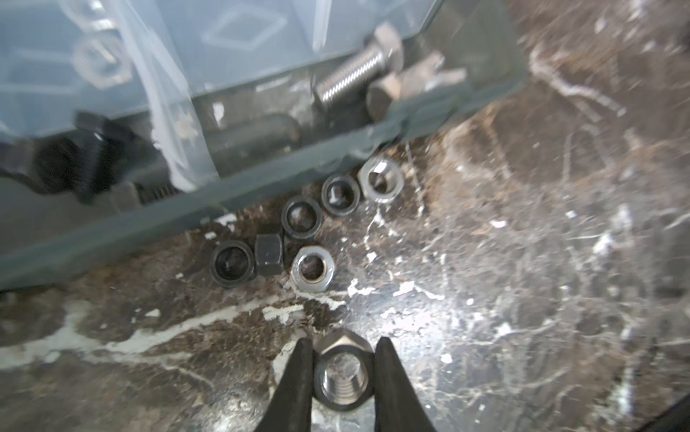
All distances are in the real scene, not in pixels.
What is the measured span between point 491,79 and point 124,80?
16.9cm

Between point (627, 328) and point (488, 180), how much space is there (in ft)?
0.437

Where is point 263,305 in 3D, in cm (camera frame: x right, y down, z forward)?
(-4.1, 4.3, 12.4)

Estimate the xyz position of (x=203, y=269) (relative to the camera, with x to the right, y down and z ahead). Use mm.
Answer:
(-69, 25, 121)

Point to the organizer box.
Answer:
(113, 239)

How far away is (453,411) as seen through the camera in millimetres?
135

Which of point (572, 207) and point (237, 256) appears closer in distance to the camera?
point (237, 256)

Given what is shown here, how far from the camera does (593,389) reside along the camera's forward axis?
152mm

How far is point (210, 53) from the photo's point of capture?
0.351 feet

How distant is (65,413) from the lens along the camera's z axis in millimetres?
106

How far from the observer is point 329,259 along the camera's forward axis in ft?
0.400

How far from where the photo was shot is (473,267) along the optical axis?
0.147m

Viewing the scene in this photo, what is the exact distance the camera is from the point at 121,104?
11.2 cm

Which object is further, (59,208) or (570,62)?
(570,62)

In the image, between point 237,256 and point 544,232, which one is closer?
point 237,256

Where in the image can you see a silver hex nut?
(343, 378)

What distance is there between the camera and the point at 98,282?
11.3 cm

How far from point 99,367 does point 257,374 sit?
0.070 meters

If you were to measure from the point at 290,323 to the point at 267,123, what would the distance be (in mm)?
101
